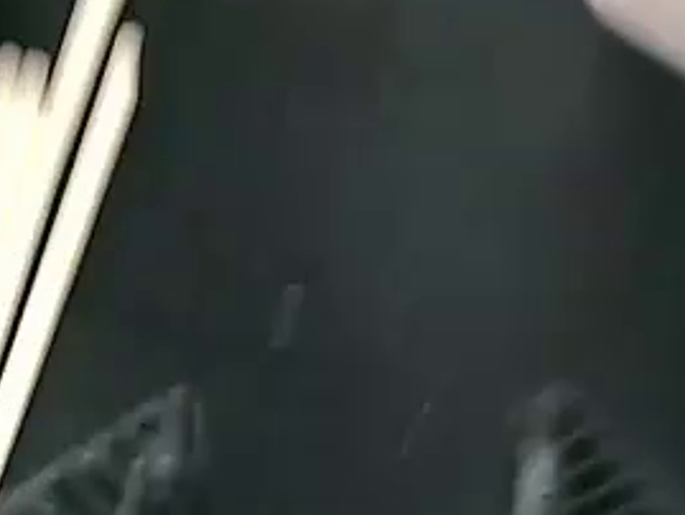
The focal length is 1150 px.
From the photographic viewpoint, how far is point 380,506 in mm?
216

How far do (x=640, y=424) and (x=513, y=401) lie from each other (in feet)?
0.077

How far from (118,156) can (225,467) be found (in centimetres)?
6.6

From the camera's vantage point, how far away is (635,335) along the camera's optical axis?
22.1 centimetres

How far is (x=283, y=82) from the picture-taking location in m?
0.234

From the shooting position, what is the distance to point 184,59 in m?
0.236

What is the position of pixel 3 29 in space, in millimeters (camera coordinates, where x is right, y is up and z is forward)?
(-71, 48, 239)

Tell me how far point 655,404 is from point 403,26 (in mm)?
89

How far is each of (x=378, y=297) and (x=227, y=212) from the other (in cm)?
3.4

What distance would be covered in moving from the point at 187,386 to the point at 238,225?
33mm

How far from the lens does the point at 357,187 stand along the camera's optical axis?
9.04 inches

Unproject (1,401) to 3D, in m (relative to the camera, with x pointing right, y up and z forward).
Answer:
(-0.067, -0.028, 0.223)

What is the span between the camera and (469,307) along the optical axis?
22.4 centimetres

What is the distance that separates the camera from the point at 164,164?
0.762ft

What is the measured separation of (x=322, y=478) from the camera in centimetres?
21.8

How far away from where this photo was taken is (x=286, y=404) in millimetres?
221

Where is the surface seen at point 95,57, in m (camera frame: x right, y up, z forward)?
(-0.051, 0.041, 0.236)

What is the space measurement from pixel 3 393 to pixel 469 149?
0.104 meters
